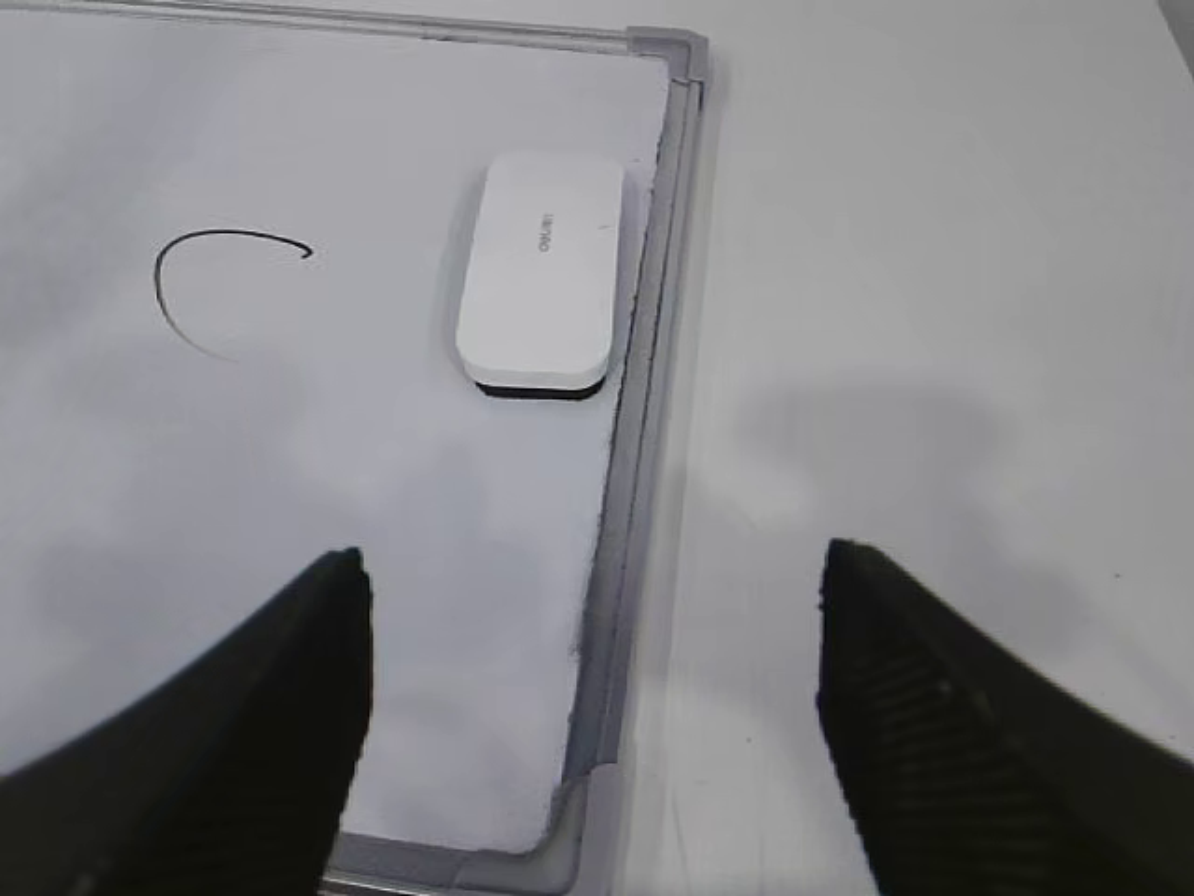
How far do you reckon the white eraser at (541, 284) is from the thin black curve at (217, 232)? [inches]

6.8 in

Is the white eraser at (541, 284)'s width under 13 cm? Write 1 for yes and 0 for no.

1

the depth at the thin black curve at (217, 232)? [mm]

436 mm

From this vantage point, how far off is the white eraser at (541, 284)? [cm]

37.4 cm

